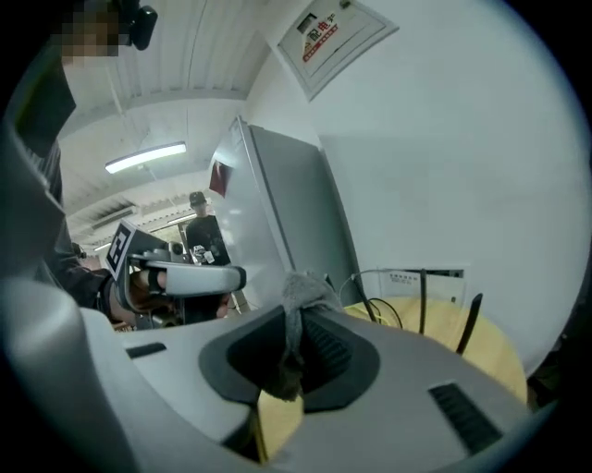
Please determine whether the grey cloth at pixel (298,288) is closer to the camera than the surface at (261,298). yes
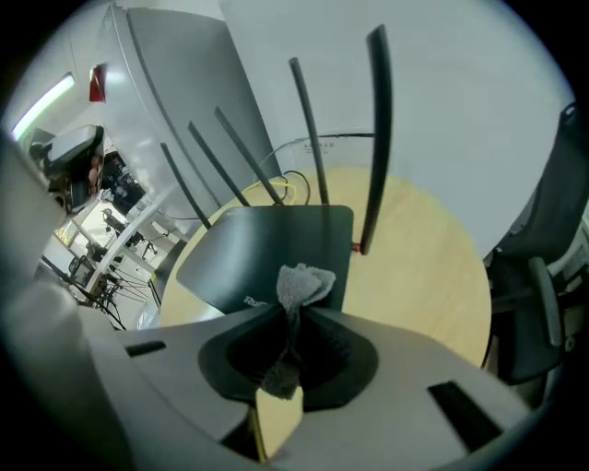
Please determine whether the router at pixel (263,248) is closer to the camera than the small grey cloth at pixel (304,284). no
